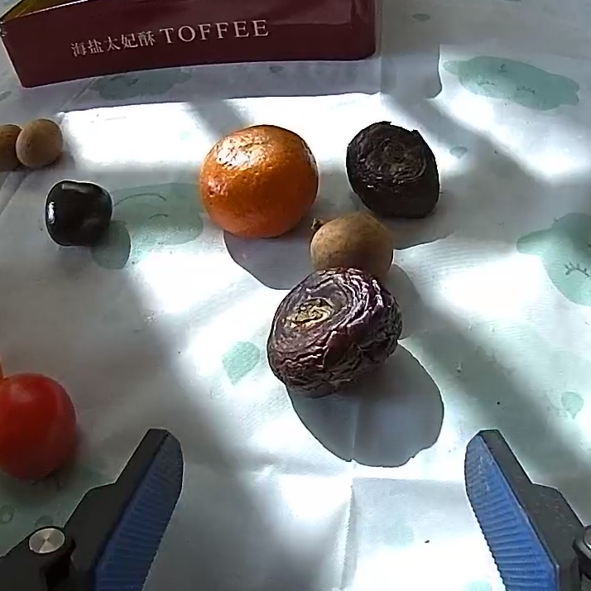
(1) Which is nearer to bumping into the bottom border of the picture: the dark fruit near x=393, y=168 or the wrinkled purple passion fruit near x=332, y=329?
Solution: The wrinkled purple passion fruit
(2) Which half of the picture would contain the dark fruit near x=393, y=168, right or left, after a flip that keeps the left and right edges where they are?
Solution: Right
